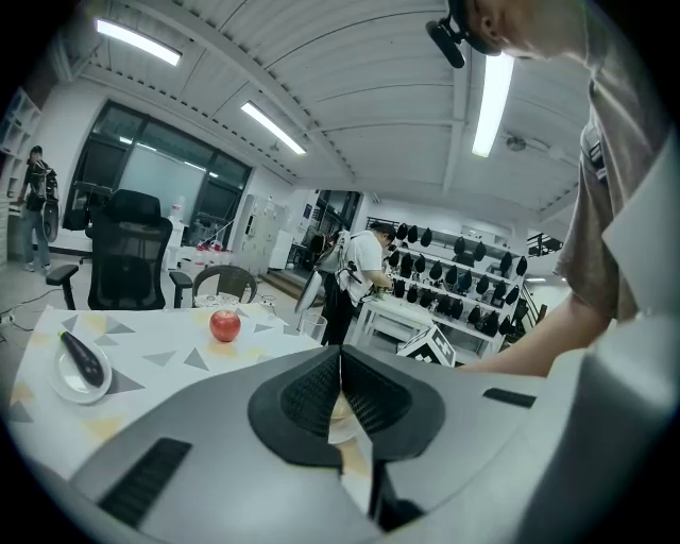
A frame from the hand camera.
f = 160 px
which is nearer, point column 340, row 170 or point column 206, row 357
Format: JSON
=> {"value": "point column 206, row 357"}
Is the camera closer to point column 265, row 128 than to point column 256, row 203? Format: JSON
=> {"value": true}
How far into the scene is point column 358, row 222, counting from the camera, in centimeters? Format: JSON
=> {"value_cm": 573}
